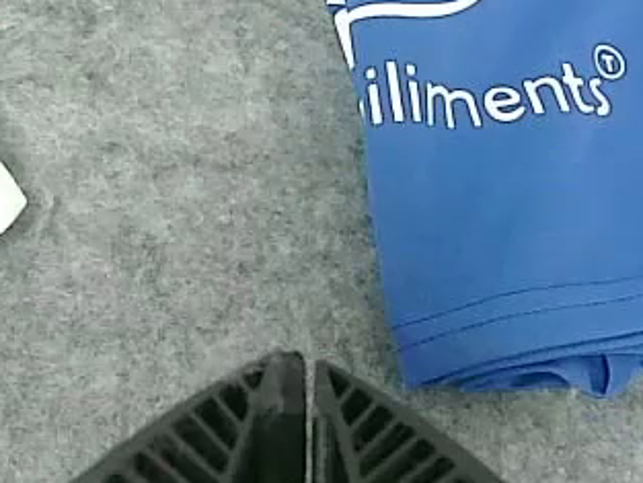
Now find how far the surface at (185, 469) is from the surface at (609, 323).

Approximately 6.6in.

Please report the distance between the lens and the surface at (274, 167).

Approximately 11.2in.

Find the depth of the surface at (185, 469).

Approximately 4.4in.

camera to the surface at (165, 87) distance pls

Approximately 11.4in.

